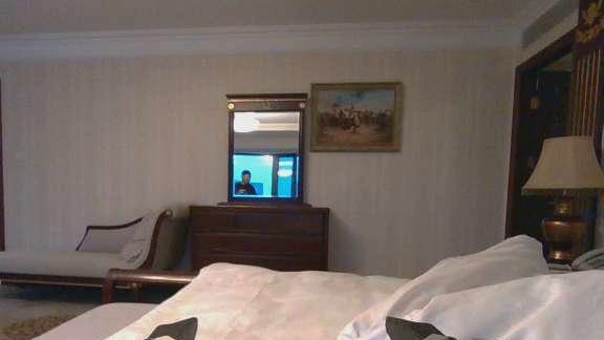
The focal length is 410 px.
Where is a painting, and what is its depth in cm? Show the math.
Pixel: (356, 118)
Edges: (311, 116), (401, 116)
Apparent size = 401 - 311 = 90 px
Actual size ≈ 76.4 cm
Distance from the camera = focal length × actual size / apparent size = 410 × 76.4 / 90 = 348.0 cm
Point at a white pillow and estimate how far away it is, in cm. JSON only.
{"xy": [523, 264], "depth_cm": 92.9}
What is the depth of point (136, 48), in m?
3.750
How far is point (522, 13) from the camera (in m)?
3.210
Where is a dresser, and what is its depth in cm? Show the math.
Pixel: (283, 238)
Edges: (192, 236), (327, 238)
Apparent size = √((327 - 192)² + (238 - 236)²) = 135 px
Actual size ≈ 108.5 cm
Distance from the camera = focal length × actual size / apparent size = 410 × 108.5 / 135 = 329.5 cm
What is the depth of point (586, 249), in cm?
241.3
